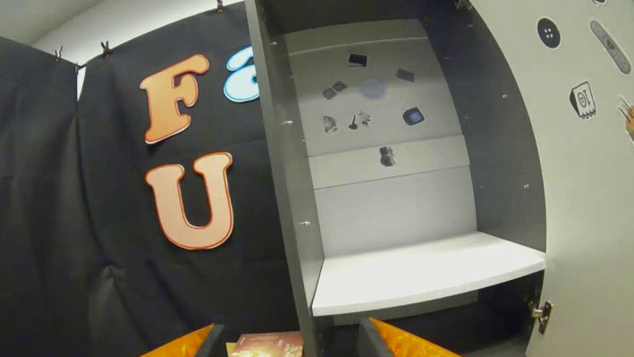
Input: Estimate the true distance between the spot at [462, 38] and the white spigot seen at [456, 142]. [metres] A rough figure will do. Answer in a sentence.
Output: I can't find the white spigot in this picture.
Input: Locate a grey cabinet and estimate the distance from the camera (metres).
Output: [287, 166], 0.34 m
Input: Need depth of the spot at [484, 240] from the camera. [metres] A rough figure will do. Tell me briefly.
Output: Maybe 0.47 m.
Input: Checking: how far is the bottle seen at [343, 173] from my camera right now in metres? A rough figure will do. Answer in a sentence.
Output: I can't spot any bottle.
